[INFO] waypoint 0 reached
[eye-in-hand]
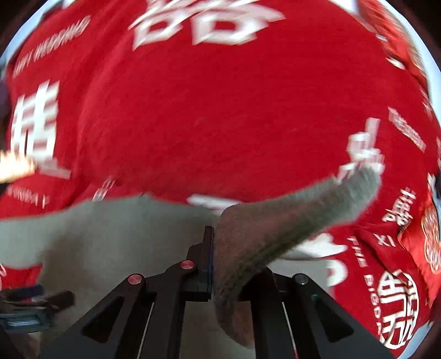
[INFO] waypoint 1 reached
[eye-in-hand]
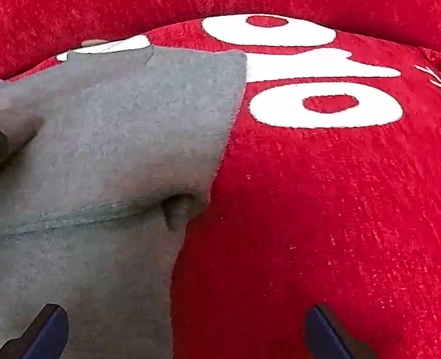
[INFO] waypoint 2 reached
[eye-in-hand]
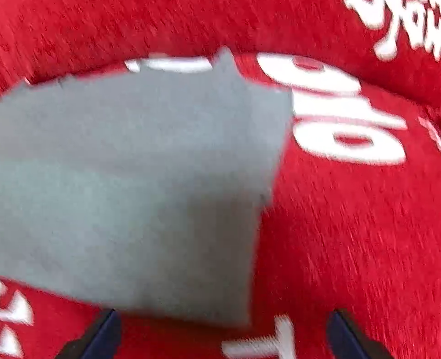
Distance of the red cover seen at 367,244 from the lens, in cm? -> 17.5
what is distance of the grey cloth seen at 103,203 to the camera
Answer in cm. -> 19.3
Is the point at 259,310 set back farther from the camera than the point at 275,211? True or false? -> False.
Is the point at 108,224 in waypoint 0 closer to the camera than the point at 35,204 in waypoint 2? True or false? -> False.
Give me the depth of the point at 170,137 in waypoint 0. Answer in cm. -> 24.6
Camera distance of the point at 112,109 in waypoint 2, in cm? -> 28.2
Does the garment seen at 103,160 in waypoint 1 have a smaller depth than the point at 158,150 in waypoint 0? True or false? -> True.
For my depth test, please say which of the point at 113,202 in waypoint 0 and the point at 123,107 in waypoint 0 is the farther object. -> point at 113,202 in waypoint 0
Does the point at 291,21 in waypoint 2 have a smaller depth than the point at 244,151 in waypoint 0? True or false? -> False.
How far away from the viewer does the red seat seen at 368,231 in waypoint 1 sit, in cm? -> 14.7
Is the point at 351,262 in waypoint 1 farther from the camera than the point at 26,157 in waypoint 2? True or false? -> False.
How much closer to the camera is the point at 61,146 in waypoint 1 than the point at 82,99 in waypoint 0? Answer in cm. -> 3.0
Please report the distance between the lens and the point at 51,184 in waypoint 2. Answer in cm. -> 21.0
